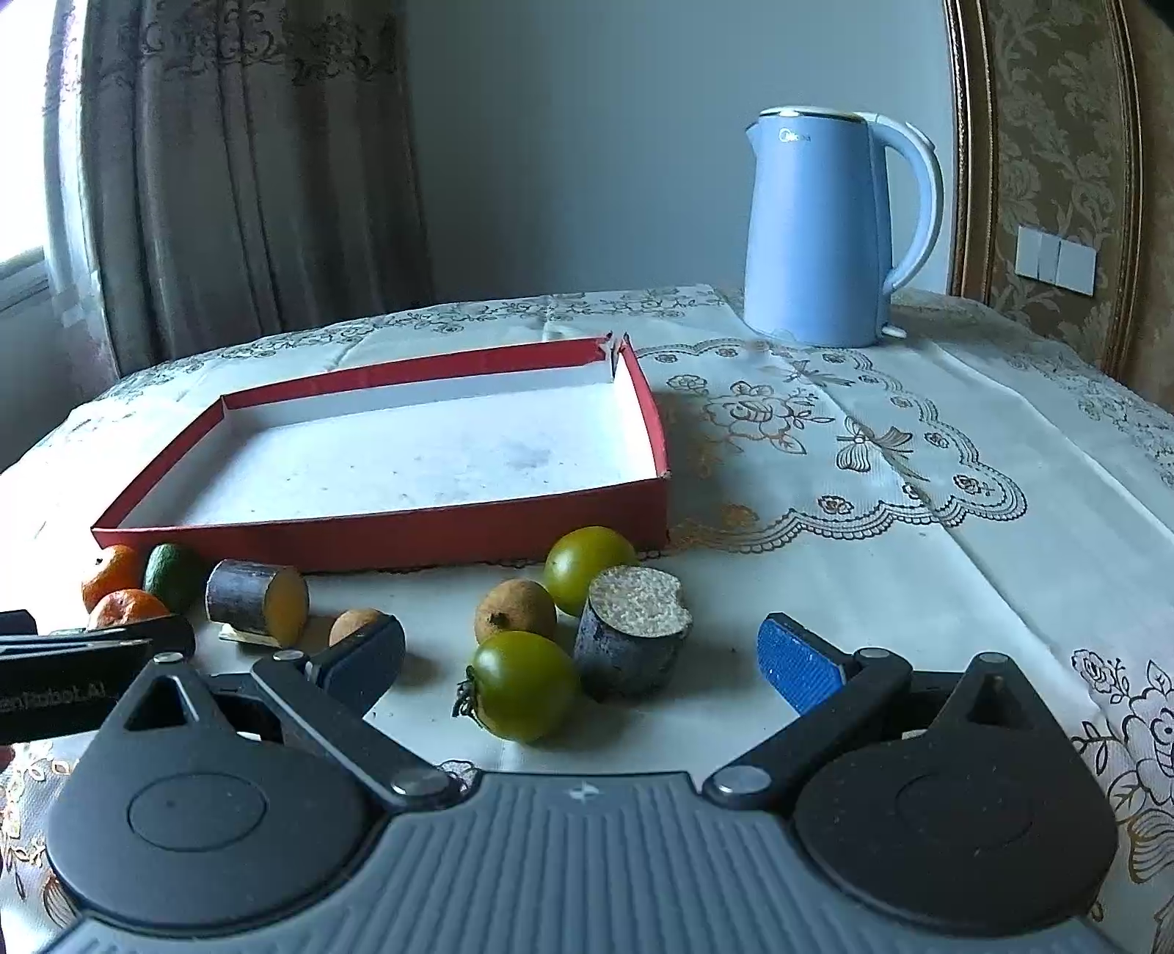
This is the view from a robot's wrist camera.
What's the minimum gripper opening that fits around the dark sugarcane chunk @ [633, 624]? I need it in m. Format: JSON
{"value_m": 0.032}

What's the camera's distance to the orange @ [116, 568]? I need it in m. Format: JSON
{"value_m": 0.189}

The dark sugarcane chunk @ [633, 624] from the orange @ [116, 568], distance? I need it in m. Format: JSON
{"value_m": 0.237}

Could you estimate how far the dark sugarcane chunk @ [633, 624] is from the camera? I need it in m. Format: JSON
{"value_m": 0.160}

